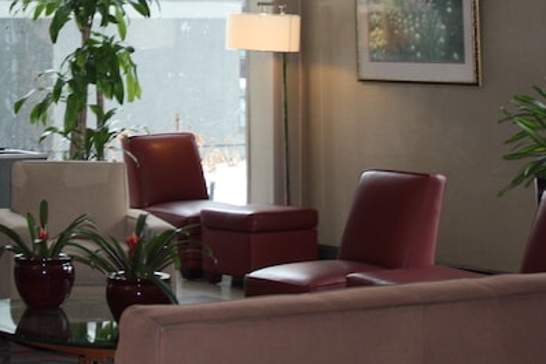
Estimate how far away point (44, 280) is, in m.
5.766
